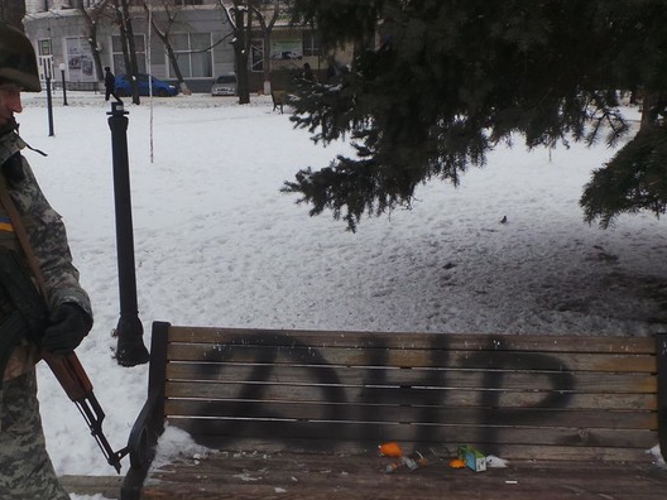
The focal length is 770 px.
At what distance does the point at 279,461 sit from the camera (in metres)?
3.01

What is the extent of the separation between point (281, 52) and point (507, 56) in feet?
139

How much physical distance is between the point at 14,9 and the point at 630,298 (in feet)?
170

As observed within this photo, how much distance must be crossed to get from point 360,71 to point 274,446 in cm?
254

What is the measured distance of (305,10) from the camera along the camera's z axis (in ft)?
14.5

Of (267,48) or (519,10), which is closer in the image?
(519,10)

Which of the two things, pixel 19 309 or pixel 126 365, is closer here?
pixel 19 309

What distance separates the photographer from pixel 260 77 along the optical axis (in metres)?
45.5

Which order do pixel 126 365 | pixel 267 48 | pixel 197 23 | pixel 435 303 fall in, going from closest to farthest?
pixel 126 365
pixel 435 303
pixel 267 48
pixel 197 23

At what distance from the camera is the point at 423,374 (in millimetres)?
3178

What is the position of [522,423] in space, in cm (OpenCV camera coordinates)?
(76, 70, 315)

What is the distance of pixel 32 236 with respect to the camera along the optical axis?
7.74 ft

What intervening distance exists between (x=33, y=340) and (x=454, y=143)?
8.53 feet

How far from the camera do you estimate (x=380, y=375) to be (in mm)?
3171

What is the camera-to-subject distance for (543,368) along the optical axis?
125 inches

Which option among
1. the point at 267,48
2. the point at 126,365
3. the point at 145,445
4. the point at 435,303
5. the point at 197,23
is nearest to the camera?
the point at 145,445

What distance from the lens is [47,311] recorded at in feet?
7.06

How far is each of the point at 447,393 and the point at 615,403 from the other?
2.17ft

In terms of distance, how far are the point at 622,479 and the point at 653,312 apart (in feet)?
9.09

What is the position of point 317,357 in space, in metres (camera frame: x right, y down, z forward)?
(-0.07, 0.45, 3.16)

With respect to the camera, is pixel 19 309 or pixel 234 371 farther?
pixel 234 371

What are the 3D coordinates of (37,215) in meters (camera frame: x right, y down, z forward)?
(-0.93, -0.11, 2.33)

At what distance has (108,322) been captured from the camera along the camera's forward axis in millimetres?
5343
